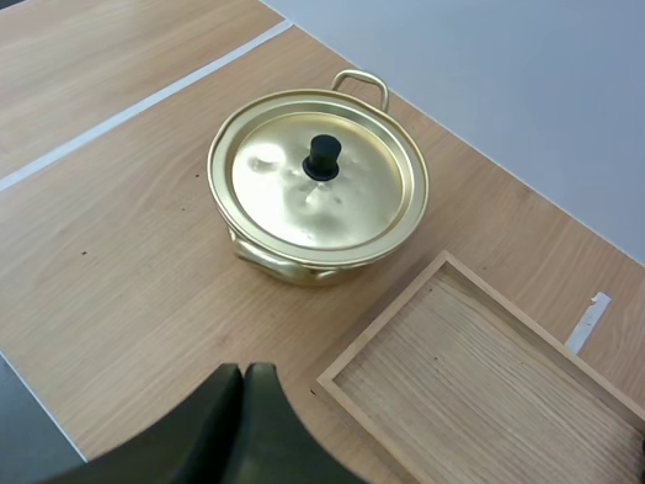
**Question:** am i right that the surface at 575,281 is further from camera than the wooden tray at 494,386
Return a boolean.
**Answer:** True

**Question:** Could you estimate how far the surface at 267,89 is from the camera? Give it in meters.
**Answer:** ~0.514 meters.

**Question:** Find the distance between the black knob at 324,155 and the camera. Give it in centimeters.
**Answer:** ~34.2 centimeters.

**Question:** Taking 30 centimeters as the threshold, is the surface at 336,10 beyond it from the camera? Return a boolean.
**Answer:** True

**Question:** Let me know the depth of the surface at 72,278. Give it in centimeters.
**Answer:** ~36.7 centimeters.

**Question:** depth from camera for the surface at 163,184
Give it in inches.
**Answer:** ~16.9 inches.

